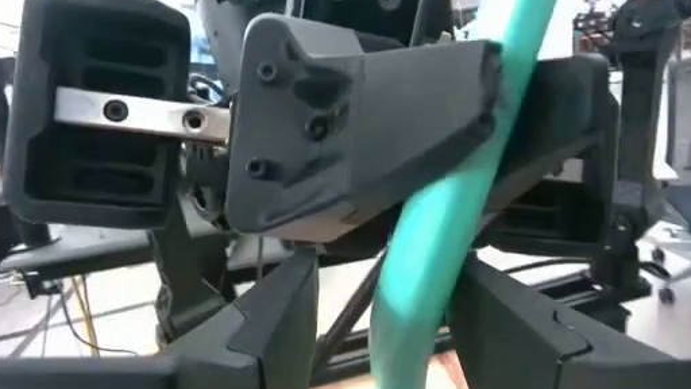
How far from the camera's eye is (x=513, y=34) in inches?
2.52

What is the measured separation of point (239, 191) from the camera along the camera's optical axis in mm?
112

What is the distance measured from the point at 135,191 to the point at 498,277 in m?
0.10

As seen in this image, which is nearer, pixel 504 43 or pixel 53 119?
pixel 504 43

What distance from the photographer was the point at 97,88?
0.387ft

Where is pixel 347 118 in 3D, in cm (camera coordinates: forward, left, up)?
(10.0, 0.0, 1.7)

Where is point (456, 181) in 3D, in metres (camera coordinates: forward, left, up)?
(0.075, -0.019, 0.002)

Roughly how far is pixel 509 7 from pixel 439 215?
0.04 m

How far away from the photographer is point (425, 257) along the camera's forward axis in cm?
8.2

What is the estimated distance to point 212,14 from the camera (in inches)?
8.40

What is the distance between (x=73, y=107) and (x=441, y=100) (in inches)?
3.71

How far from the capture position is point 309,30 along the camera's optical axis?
11.5cm

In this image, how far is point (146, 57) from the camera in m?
0.12

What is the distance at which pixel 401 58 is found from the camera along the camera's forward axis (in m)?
0.08

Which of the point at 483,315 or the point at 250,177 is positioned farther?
the point at 250,177

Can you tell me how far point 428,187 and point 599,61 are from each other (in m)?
0.03

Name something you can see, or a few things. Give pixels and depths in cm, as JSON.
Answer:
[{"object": "handle", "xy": [447, 214], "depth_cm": 7.8}]

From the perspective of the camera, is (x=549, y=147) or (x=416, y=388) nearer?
(x=549, y=147)
